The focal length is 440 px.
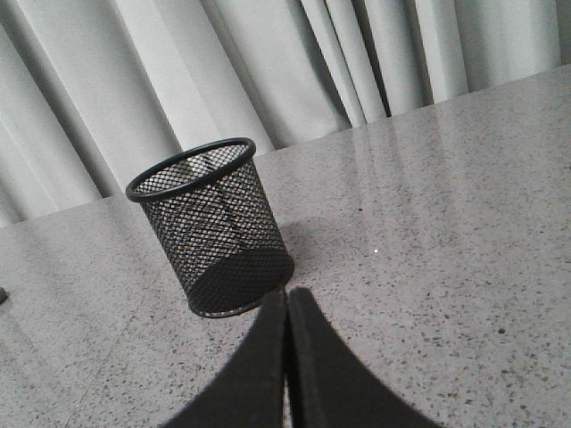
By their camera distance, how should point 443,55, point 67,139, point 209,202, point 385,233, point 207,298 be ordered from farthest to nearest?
point 67,139
point 443,55
point 385,233
point 207,298
point 209,202

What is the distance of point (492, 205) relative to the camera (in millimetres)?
308

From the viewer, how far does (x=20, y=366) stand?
0.317m

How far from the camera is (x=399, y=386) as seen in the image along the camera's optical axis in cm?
19.8

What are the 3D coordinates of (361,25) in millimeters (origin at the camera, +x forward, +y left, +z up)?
(576, -96, 235)

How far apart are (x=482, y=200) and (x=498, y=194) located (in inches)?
0.47

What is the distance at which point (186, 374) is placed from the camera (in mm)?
252

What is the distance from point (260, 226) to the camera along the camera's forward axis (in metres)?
0.286

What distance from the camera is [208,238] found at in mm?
268

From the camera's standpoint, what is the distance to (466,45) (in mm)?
584

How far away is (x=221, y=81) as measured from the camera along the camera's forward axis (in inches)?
23.33

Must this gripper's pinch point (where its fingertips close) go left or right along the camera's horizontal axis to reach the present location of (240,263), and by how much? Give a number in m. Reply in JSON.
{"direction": "left", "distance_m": 0.032}

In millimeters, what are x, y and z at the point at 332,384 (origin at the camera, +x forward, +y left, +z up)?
(71, -7, -29)

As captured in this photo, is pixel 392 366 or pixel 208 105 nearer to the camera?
pixel 392 366

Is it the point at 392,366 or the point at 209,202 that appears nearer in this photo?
the point at 392,366

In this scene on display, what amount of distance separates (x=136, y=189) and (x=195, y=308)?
0.297 feet

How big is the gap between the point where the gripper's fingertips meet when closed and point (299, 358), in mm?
38

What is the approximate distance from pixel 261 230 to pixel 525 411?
0.172 meters

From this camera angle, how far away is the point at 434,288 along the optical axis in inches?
9.81

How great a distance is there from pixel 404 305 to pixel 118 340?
197mm

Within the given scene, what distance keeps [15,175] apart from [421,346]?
72.0 centimetres

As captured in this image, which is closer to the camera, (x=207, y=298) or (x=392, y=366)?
(x=392, y=366)

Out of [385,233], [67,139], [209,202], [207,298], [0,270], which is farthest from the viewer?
[67,139]

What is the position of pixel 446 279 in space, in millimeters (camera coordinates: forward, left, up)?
(253, -91, -43)

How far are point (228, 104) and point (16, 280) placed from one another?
331 mm

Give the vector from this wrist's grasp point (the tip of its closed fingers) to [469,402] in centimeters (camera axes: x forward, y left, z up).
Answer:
(6.3, -7.3, -4.9)

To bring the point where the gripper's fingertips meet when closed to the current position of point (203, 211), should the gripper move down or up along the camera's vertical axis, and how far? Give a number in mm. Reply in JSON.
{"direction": "up", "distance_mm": 28}
